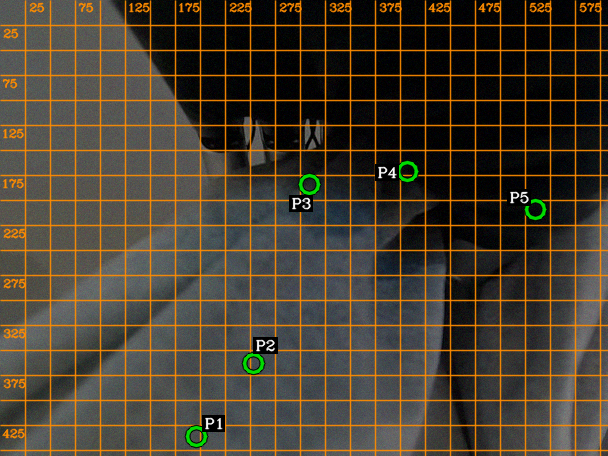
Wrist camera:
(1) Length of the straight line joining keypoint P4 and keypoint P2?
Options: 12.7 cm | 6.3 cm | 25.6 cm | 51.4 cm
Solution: 6.3 cm
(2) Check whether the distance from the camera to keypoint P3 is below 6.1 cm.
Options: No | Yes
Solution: No
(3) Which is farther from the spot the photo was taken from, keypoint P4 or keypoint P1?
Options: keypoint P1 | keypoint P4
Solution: keypoint P4
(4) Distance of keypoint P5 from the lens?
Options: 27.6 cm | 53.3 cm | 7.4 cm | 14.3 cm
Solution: 7.4 cm
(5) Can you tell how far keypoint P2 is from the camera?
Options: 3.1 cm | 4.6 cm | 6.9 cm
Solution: 6.9 cm
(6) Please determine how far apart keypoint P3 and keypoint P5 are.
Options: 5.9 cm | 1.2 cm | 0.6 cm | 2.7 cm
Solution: 5.9 cm
